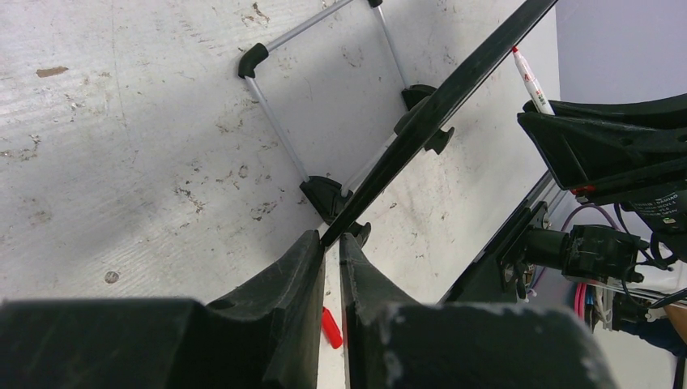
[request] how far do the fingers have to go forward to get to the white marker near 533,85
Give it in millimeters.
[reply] Estimated 179 mm.
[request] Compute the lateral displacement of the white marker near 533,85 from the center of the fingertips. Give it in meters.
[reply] 0.164 m to the right or so.
